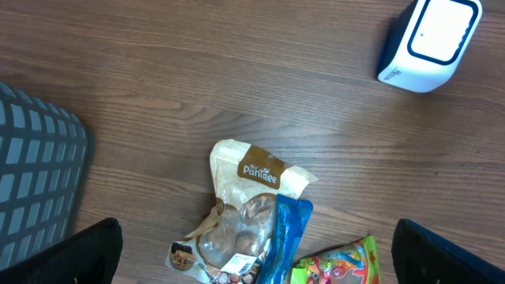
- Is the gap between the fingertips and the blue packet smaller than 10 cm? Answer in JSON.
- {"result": false}
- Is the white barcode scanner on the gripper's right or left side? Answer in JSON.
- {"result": "right"}
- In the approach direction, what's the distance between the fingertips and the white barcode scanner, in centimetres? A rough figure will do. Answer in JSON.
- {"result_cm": 32}
